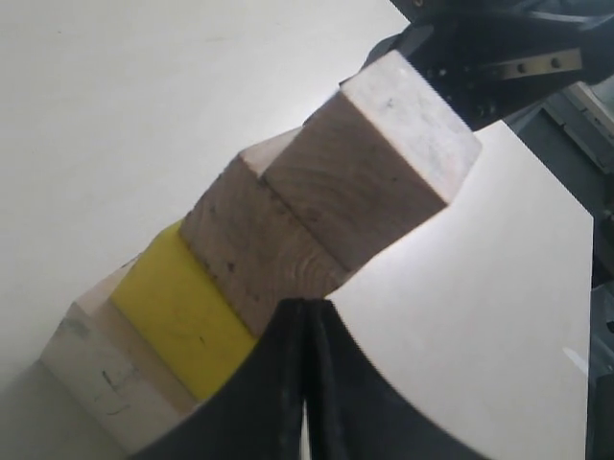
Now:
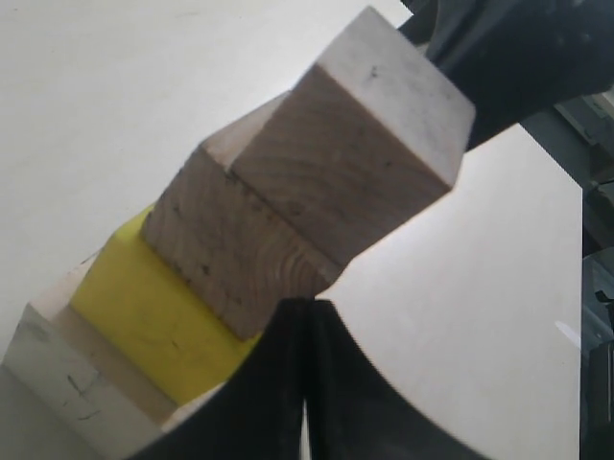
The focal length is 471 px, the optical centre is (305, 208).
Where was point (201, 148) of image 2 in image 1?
[239, 156]
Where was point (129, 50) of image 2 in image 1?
[160, 70]
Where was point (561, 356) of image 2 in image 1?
[567, 381]
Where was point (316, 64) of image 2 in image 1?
[339, 91]
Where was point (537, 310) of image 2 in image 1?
[544, 333]
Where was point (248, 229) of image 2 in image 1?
[274, 231]
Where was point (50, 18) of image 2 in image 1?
[89, 39]
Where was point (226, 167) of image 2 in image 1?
[259, 174]
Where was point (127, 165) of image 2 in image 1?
[154, 176]
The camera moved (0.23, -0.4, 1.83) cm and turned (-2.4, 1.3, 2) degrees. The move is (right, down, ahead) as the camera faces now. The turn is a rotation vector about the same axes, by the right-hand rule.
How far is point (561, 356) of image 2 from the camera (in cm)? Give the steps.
Same point in image 1: (567, 381)
Lens distortion: small
Without the rotation = (567, 381) rotated by (2.4, -1.3, -2) degrees = (555, 348)
Disparity in y = 348 − 356 = -8 px, too small to triangulate
Depth by eye ≈ 51.5 cm
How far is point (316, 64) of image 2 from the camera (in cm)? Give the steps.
Same point in image 1: (339, 91)
Lens distortion: small
Without the rotation = (339, 91) rotated by (2.4, -1.3, -2) degrees = (324, 69)
Disparity in x = 324 − 316 = 8 px, too small to triangulate
Depth by eye ≈ 9.0 cm
